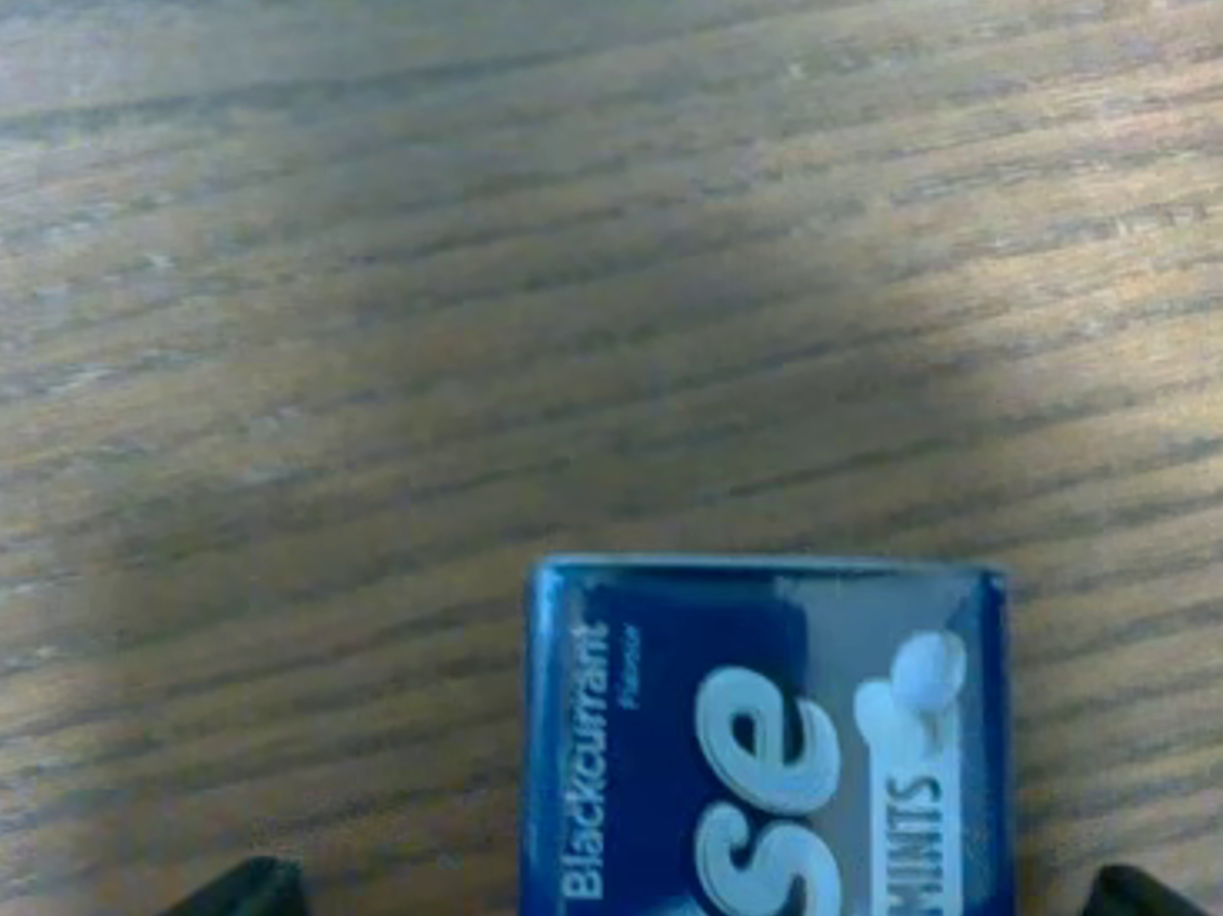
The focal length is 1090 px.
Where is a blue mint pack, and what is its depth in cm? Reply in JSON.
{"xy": [768, 907], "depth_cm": 8.0}
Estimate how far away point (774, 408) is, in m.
0.111
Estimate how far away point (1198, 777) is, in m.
0.107
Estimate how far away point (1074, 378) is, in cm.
11.3
